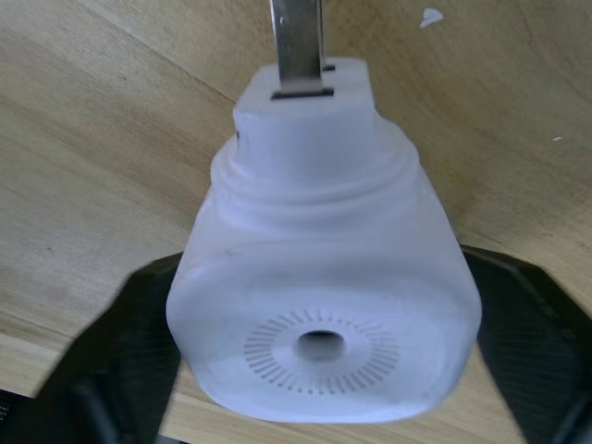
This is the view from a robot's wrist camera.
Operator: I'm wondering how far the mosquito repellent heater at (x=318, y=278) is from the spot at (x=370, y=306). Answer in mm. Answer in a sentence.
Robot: The distance is about 10 millimetres.
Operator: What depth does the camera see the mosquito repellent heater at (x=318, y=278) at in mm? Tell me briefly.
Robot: 59 millimetres or so.
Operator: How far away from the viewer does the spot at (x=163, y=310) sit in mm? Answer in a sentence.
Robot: It's about 74 millimetres away.
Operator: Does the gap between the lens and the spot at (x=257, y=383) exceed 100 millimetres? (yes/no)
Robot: no
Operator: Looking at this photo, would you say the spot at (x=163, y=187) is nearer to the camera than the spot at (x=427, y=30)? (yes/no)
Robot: no
